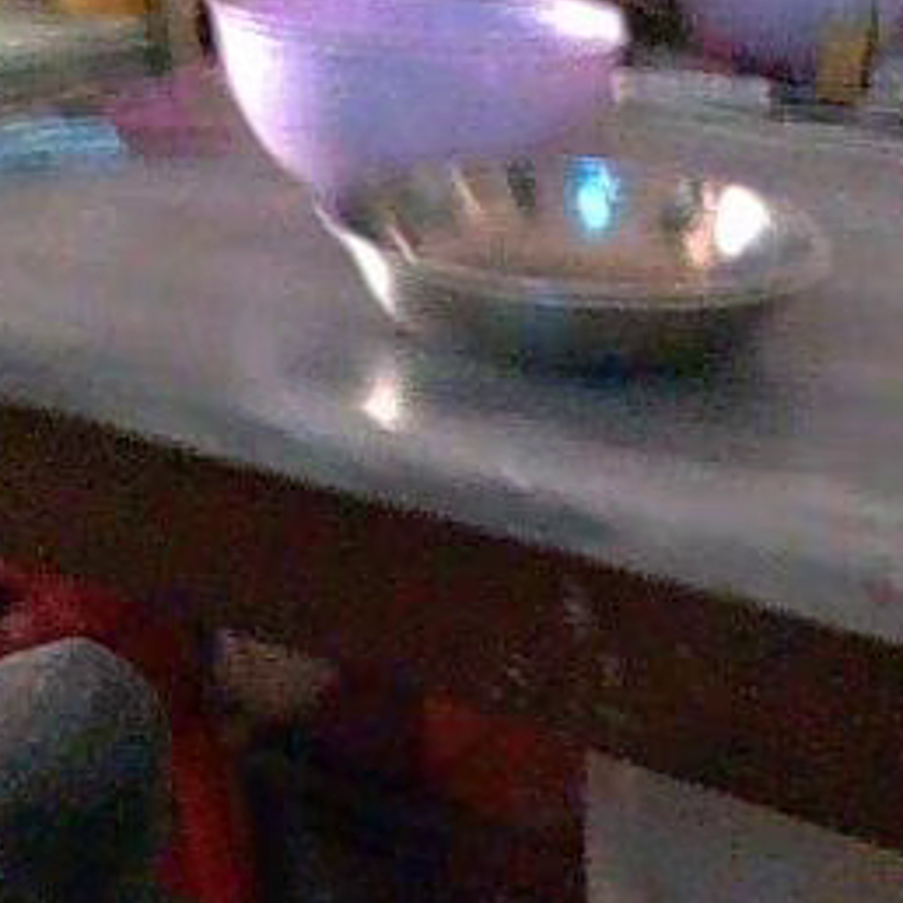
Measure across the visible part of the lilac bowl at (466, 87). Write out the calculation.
Real span: about 12.8 cm
Edges: (229, 87), (610, 87)
Span in pixels = 610 - 229 = 381 px
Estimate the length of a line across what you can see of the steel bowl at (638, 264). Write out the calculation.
Real span: about 12.6 cm
Edges: (358, 264), (827, 264)
Span in pixels = 827 - 358 = 469 px
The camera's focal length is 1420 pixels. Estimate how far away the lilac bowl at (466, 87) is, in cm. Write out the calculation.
Depth = focal length * real span / span in pixels = 1420 * 12.8 / 381 = 47.7 cm
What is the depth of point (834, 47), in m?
0.722
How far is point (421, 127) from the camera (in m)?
0.450
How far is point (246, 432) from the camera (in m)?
0.362
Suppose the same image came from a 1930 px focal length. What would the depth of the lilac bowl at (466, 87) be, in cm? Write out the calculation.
Depth = focal length * real span / span in pixels = 1930 * 12.8 / 381 = 64.8 cm
